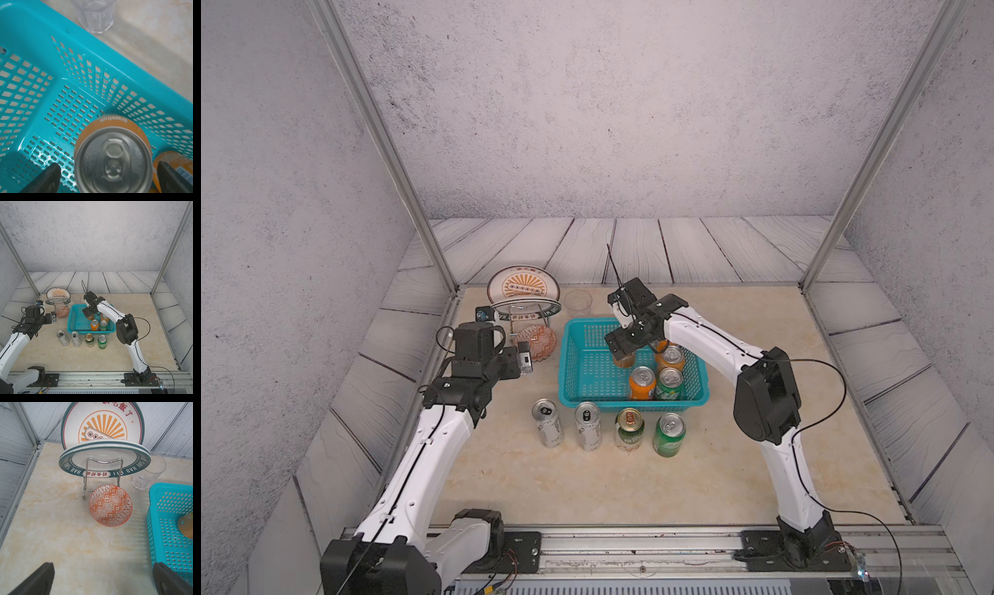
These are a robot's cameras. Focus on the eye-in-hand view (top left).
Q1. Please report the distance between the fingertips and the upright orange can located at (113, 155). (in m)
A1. Around 0.022 meters.

